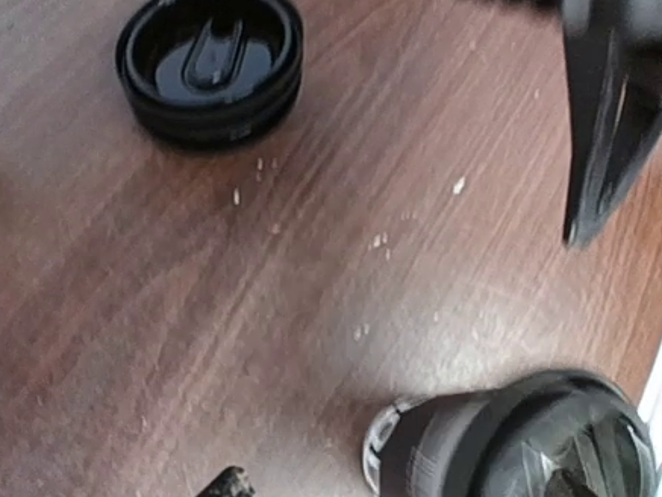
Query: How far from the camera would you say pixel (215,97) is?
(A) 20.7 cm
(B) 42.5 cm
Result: A
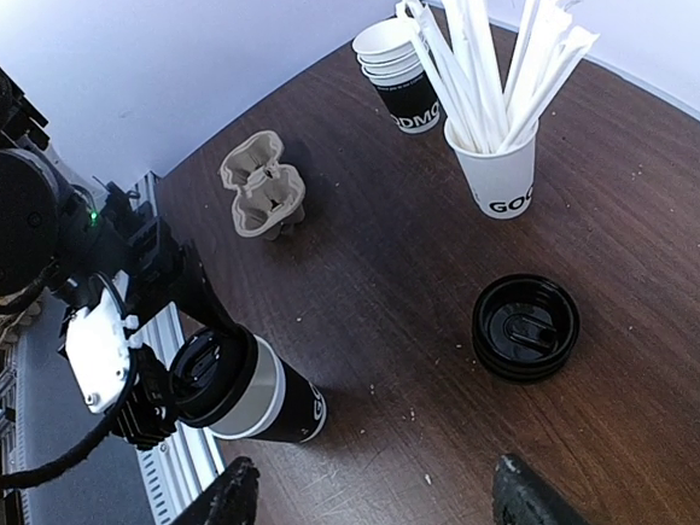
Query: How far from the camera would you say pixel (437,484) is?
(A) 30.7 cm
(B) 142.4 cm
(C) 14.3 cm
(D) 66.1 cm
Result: A
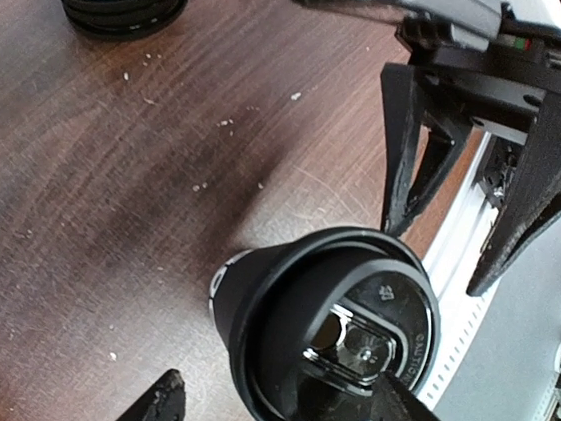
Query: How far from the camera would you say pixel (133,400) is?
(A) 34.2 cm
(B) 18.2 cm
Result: B
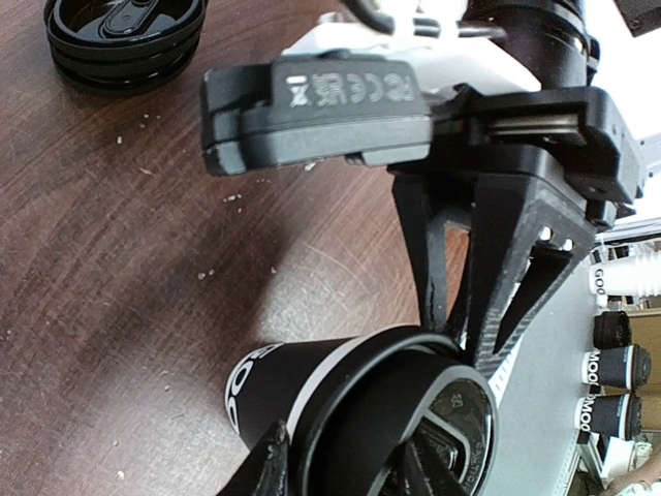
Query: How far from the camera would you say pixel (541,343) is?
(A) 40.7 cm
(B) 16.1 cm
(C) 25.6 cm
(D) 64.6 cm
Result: A
